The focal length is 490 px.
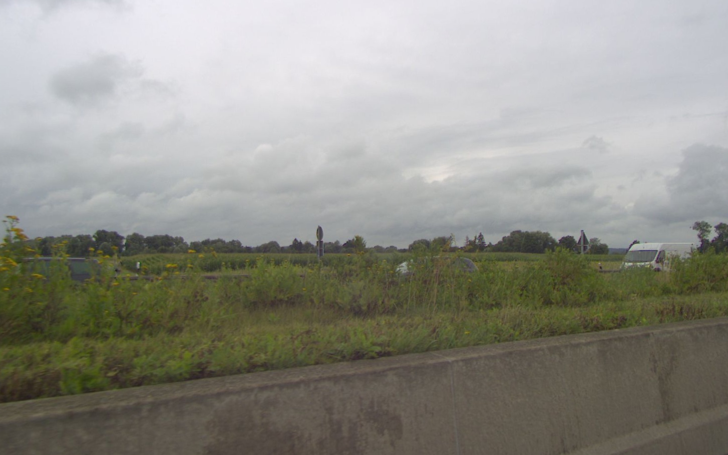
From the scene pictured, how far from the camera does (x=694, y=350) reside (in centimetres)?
393

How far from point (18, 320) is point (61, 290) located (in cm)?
40

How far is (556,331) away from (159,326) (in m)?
2.70

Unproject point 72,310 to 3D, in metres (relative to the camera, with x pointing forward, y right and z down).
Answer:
(3.44, -2.13, 0.58)

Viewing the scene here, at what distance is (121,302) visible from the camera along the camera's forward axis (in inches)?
143

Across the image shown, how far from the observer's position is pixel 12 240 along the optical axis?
11.0 feet

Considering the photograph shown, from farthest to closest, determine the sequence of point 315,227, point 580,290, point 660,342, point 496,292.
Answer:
1. point 315,227
2. point 580,290
3. point 496,292
4. point 660,342

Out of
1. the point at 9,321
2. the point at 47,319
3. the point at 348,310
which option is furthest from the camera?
the point at 348,310

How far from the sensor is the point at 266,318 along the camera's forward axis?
12.8 ft

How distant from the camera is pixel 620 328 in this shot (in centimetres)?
350

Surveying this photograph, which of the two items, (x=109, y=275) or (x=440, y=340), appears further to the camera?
(x=109, y=275)

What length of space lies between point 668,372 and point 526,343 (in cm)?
153

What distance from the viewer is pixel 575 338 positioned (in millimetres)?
3153

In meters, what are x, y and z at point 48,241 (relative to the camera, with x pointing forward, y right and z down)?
(3.37, -2.26, 0.09)

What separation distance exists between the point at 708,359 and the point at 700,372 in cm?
20

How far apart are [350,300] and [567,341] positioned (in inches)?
70.9

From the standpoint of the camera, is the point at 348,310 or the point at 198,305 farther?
the point at 348,310

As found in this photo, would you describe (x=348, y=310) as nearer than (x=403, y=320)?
No

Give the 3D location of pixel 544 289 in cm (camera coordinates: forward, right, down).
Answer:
(600, 214, 71)

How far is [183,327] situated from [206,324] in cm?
17

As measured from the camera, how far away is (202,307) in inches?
158

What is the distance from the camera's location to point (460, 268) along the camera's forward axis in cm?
605

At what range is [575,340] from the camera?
315 centimetres
